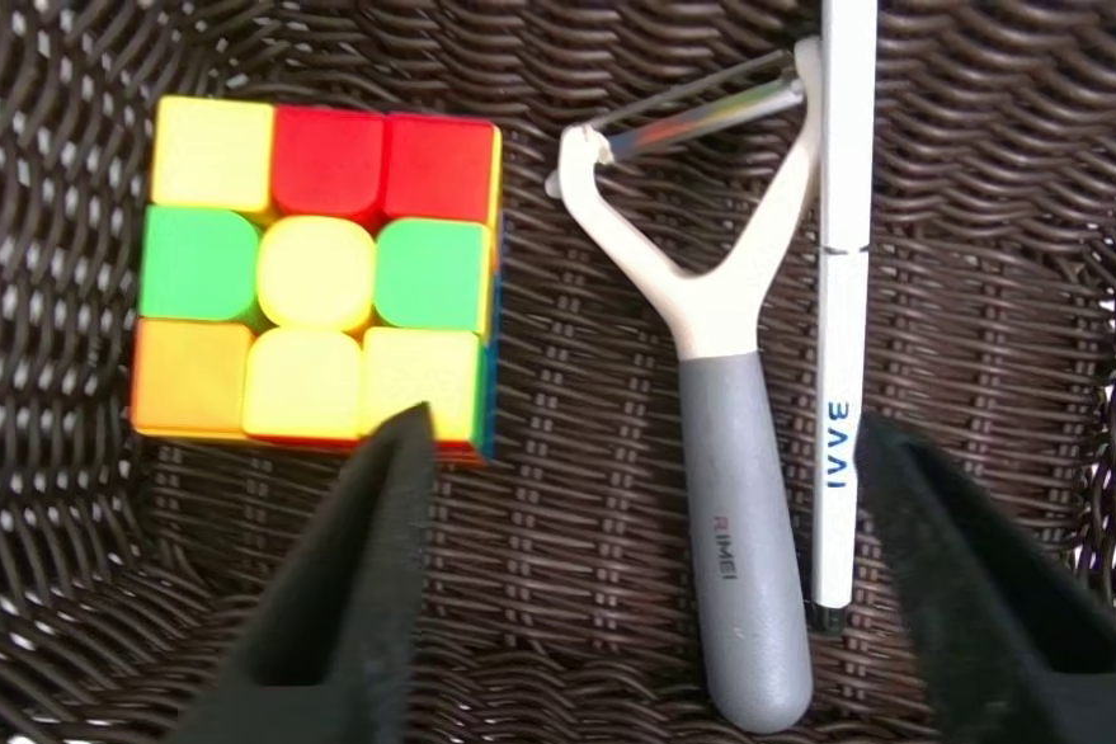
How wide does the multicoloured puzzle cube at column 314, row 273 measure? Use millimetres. approximately 58 millimetres
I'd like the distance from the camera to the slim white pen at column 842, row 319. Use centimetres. approximately 16.6 centimetres
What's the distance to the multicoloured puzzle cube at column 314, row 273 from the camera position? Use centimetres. approximately 13.4 centimetres
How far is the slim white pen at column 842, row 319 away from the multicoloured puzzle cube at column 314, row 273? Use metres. approximately 0.102 metres
